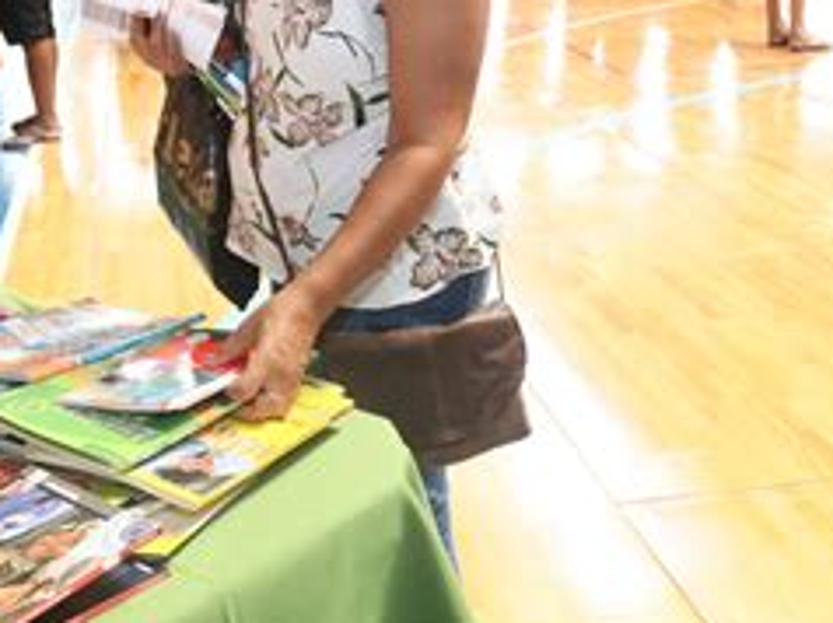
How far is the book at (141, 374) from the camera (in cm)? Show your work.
Endpoints: (60, 400), (224, 340)
True span ≈ 16.0 cm
Span in the image = √((224 - 60)² + (400 - 340)²) = 175 px
Focal length ≈ 1260 px
Distance = focal length · true span / span in the image = 1260 · 16.0 / 175 = 115.2 cm
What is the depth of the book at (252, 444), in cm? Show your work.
Endpoints: (155, 498), (344, 392)
True span ≈ 18.0 cm
Span in the image = √((344 - 155)² + (498 - 392)²) = 217 px
Distance = focal length · true span / span in the image = 1260 · 18.0 / 217 = 104.5 cm
